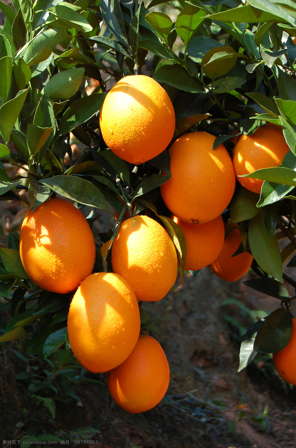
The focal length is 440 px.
How wide is the orange fruit near (x=103, y=321) where the fingers would close on it? Roughly is fine.
7 cm
What's the camera's distance to the orange fruit near (x=103, y=321)? Roughly is fine.
39 cm
